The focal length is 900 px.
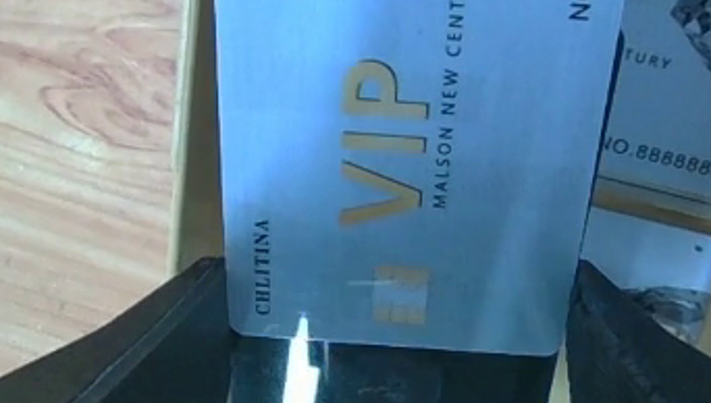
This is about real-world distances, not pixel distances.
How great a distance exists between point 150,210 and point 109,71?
3.2 cm

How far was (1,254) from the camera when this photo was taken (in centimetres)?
21.5

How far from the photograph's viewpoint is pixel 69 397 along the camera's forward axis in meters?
0.091

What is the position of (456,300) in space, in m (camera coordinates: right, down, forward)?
(0.015, 0.015, 0.135)

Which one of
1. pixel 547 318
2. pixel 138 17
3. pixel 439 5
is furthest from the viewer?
pixel 138 17

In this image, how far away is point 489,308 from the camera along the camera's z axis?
0.443 ft

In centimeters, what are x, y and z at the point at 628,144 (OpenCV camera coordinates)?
(4.8, -1.0, 15.1)

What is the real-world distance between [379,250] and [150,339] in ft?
0.122

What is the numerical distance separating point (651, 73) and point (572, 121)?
0.034 meters

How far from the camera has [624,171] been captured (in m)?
0.155

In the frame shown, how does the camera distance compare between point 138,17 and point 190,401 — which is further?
point 138,17

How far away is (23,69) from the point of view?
0.193 meters

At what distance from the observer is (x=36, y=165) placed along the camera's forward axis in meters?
0.202

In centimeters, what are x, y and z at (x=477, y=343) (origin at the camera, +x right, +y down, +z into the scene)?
(1.9, 2.2, 13.8)

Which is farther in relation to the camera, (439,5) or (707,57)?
(707,57)

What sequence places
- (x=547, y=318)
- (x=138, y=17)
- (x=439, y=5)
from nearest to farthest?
(x=439, y=5), (x=547, y=318), (x=138, y=17)

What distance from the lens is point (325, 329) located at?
0.454ft

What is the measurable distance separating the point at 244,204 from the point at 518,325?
0.148 feet

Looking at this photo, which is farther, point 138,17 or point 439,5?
point 138,17

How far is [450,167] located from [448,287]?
2.0 centimetres

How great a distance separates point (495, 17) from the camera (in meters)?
0.114

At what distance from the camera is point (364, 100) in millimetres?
121

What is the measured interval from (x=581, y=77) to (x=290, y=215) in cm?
4.5
